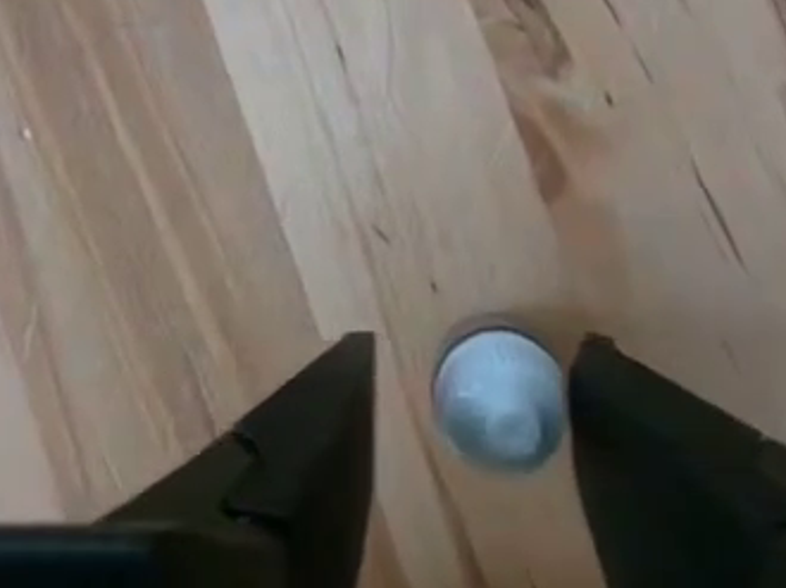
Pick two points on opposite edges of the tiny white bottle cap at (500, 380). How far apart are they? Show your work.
Real size ≈ 1.9 cm
Edge pixels: (500, 329), (500, 470)
Size in the image = 470 - 329 = 141 px
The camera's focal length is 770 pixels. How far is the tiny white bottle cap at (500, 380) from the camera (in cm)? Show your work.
Distance from the camera = focal length * real size / size in the image = 770 * 1.9 / 141 = 10.4 cm
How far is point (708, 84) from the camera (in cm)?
13.3
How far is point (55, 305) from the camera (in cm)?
13.7
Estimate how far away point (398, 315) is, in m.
0.134
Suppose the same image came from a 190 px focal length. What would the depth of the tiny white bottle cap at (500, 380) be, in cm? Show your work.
Distance from the camera = focal length * real size / size in the image = 190 * 1.9 / 141 = 2.6 cm
